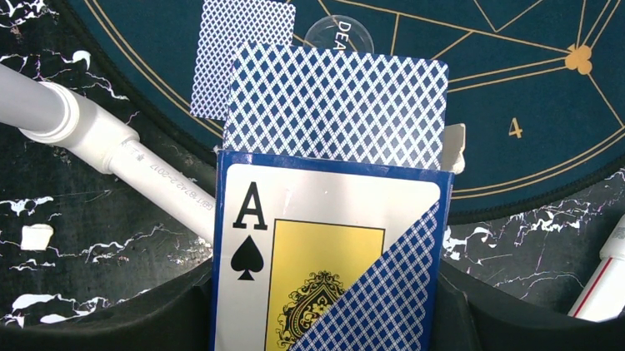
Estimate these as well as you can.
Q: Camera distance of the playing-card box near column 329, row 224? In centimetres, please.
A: 10.1
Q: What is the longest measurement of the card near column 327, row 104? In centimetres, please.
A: 6.1
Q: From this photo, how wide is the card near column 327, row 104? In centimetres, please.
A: 3.1
